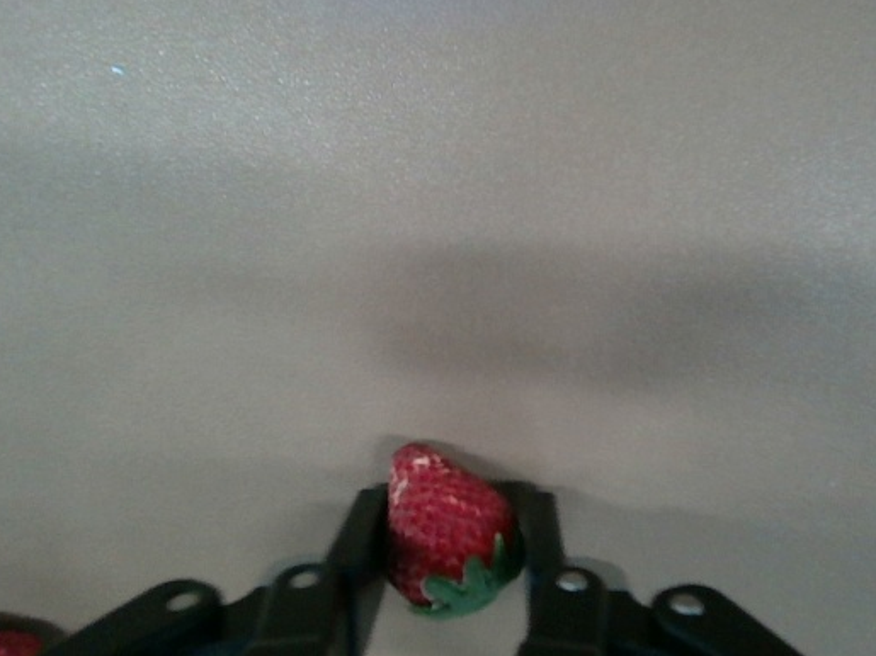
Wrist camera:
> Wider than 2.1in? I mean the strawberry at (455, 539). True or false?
false
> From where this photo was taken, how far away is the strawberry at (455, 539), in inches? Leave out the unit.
5.4
